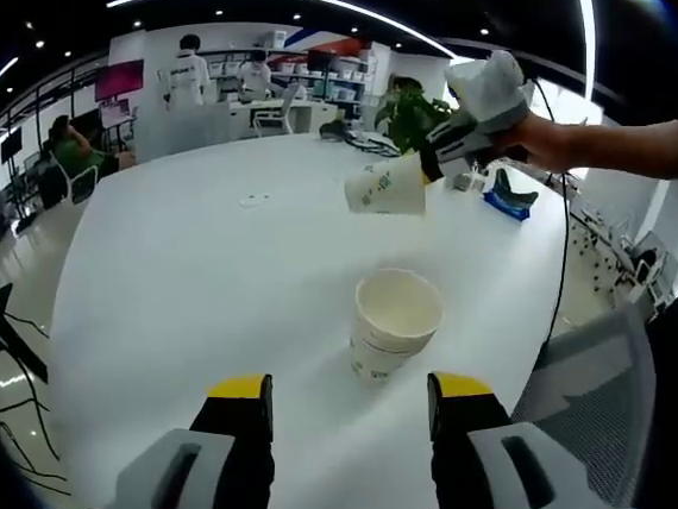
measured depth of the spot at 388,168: 25.1 centimetres
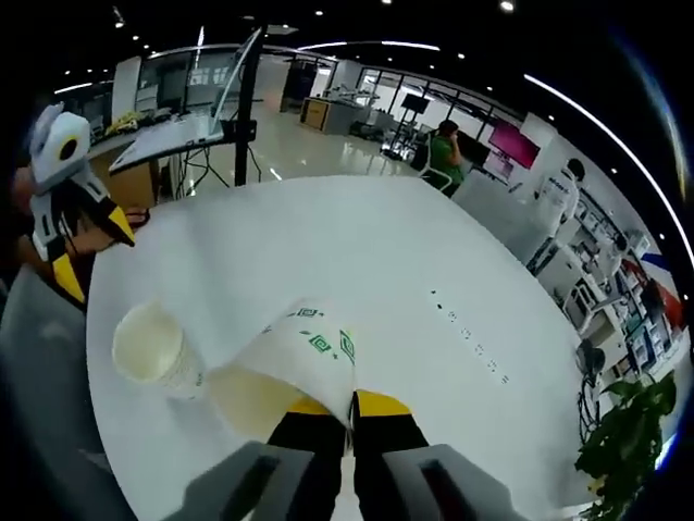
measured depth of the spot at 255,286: 32.0 centimetres
